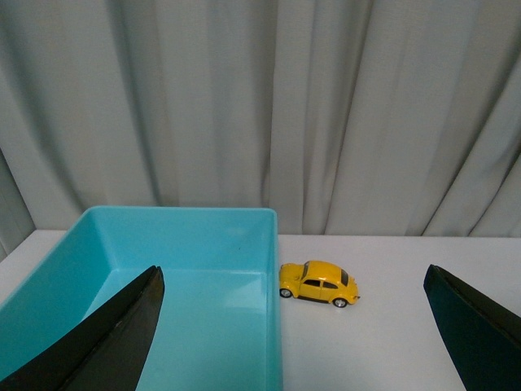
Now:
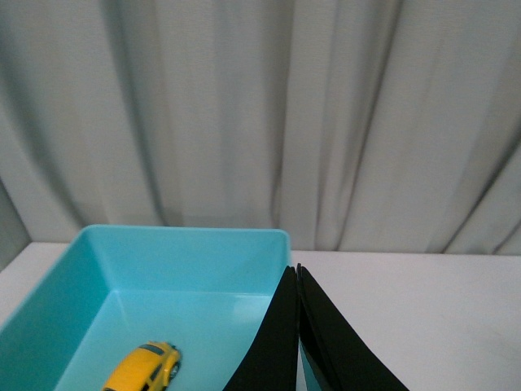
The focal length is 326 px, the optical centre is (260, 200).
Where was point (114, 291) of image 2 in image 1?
[115, 270]
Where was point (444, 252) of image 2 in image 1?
[422, 234]
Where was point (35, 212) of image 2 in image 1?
[40, 199]
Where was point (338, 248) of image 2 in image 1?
[324, 232]
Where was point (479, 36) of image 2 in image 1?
[438, 33]
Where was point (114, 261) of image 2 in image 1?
[115, 241]
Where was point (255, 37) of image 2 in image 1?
[243, 35]
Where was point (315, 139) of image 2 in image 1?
[299, 127]
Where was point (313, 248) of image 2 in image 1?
[300, 232]
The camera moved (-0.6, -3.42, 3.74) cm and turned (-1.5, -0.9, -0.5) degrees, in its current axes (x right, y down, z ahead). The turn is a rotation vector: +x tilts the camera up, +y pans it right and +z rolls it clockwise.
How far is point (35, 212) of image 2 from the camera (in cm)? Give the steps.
Match in image 1: (40, 199)
Lens distortion: small
Corrected for the turn = (40, 199) rotated by (1.5, 0.9, 0.5) degrees = (47, 189)
Shift in y = 189 - 212 = -23 px
Pixels from centre = 189 - 200 = -11 px
Depth = (focal length * move down - pixels from centre * move ahead) / shift = (326 * (-3.42) - (-11) * 3.74) / (-23) = (-1114.92 - (-41.14)) / (-23) = -1073.78 / (-23) = 46.7 cm
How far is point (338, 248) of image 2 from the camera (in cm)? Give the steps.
Match in image 1: (324, 232)
Lens distortion: small
Corrected for the turn = (324, 232) rotated by (1.5, 0.9, 0.5) degrees = (329, 224)
Shift in y = 224 - 248 = -24 px
Pixels from centre = 224 - 200 = 24 px
Depth = (focal length * move down - pixels from centre * move ahead) / shift = (326 * (-3.42) - 24 * 3.74) / (-24) = (-1114.92 - 89.76) / (-24) = -1204.68 / (-24) = 50.2 cm
